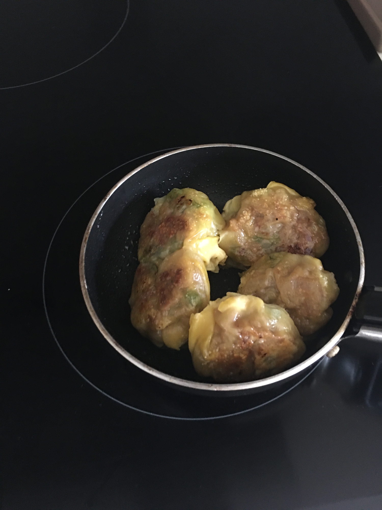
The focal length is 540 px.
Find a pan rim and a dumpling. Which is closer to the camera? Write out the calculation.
Pan rim: at (219, 386), depth ≈ 32.7 cm
Dumpling: at (242, 339), depth ≈ 36.1 cm
Comparison: 32.7 < 36.1
Closer to the camera: pan rim
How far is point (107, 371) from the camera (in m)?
0.38
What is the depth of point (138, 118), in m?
0.51
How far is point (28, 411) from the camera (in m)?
0.37
